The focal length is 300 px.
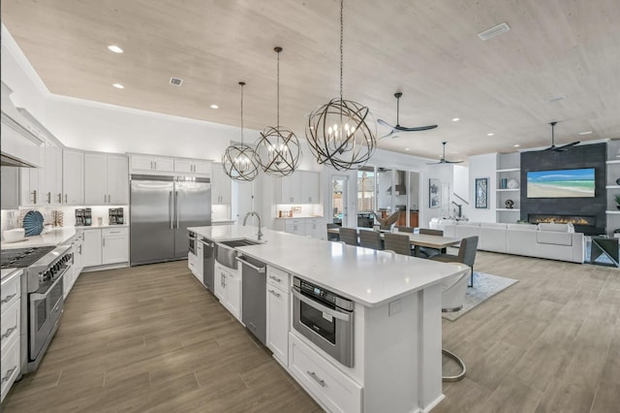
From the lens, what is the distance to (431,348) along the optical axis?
2.12m

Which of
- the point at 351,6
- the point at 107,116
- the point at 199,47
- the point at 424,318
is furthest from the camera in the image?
the point at 107,116

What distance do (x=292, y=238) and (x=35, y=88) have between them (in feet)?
15.2

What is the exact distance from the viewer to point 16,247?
3098 millimetres

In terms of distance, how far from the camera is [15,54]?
3713 mm

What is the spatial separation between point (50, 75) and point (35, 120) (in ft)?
5.37

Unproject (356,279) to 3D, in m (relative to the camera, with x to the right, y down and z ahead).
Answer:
(0.32, 0.50, 2.05)

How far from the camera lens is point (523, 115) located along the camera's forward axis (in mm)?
6117

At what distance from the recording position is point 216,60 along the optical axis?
386 cm

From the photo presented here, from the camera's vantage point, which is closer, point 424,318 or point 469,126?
point 424,318

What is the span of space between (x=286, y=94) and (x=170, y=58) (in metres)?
1.86

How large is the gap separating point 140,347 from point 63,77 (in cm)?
415

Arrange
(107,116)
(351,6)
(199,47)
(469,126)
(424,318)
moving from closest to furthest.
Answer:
1. (424,318)
2. (351,6)
3. (199,47)
4. (107,116)
5. (469,126)

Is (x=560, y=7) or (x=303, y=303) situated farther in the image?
(x=560, y=7)

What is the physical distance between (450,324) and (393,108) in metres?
3.94

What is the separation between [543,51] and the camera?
360 centimetres

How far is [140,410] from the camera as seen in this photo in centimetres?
211

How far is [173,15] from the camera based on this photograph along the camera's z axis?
297 cm

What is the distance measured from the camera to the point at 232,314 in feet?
11.4

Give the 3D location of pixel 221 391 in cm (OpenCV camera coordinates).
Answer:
(-69, 143, 230)

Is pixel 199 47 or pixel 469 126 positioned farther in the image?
pixel 469 126

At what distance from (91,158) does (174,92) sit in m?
2.12

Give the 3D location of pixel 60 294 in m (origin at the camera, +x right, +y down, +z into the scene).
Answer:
(-2.63, 0.92, 3.13)
